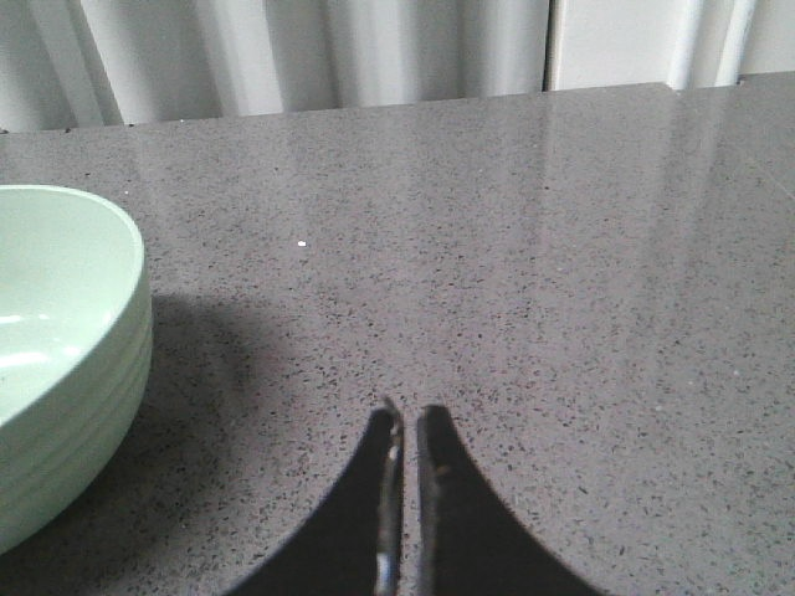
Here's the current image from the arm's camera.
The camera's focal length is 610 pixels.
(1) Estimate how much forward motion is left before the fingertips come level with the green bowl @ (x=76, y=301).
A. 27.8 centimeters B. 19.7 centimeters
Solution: B
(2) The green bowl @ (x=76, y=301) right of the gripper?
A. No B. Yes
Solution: A
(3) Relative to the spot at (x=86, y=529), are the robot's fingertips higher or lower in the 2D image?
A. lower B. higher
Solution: B
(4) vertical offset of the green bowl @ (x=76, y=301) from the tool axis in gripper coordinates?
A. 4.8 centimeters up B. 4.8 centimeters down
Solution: B
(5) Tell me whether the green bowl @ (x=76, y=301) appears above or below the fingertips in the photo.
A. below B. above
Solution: B
